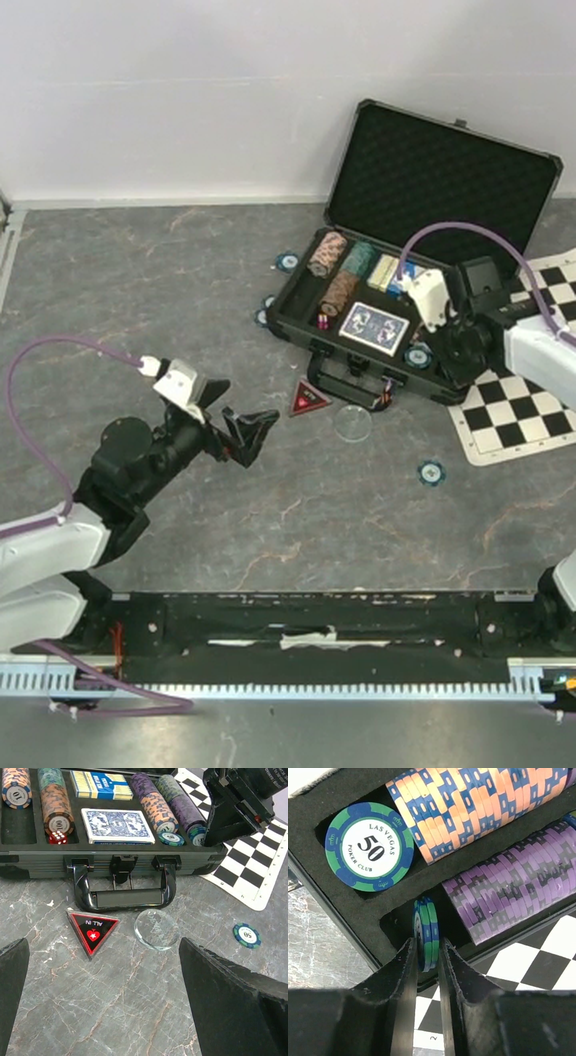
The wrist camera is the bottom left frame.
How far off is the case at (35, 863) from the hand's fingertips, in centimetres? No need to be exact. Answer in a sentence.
From the end effector fingertips to the case at (35, 863) it is 20 centimetres.
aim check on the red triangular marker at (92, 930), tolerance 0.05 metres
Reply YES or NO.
NO
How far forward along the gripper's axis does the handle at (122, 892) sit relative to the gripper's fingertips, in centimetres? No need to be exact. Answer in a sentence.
The forward offset of the handle at (122, 892) from the gripper's fingertips along the gripper's axis is 15 centimetres.
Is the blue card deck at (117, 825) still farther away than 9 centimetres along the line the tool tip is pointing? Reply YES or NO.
YES
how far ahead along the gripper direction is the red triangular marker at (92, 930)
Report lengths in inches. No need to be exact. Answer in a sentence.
For the fingertips to be even with the red triangular marker at (92, 930), the arm must advance 4 inches.
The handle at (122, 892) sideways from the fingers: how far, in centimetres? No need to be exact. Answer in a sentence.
The left-right offset of the handle at (122, 892) with respect to the end effector is 2 centimetres to the right.
